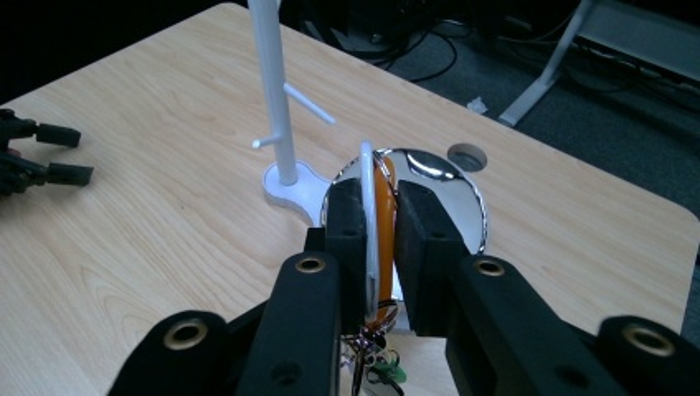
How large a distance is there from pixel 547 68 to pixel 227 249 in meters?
1.57

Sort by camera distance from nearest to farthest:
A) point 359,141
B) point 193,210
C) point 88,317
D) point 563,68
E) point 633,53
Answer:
point 88,317 < point 193,210 < point 359,141 < point 633,53 < point 563,68

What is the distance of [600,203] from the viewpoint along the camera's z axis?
0.40 m

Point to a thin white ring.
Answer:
(367, 198)

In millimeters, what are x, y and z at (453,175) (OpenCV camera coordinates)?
(79, -17, 273)

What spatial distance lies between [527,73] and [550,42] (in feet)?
0.70

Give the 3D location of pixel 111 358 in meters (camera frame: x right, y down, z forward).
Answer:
(-0.201, 0.137, 0.301)

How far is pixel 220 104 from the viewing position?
19.64 inches

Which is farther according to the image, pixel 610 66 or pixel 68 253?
pixel 610 66

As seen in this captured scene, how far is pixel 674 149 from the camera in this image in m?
1.34

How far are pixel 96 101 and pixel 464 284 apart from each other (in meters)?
0.60

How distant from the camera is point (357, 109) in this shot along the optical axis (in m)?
0.49

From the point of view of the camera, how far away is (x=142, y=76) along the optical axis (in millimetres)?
537

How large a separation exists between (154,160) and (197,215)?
10.9 cm

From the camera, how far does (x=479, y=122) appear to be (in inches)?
18.84

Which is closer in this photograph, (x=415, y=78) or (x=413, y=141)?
(x=413, y=141)

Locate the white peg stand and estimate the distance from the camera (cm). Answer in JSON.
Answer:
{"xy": [276, 106], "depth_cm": 31.4}

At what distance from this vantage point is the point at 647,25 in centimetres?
120.0

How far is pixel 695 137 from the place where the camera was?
137.0 centimetres

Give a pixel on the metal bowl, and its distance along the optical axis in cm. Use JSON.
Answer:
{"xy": [449, 187], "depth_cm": 27.1}
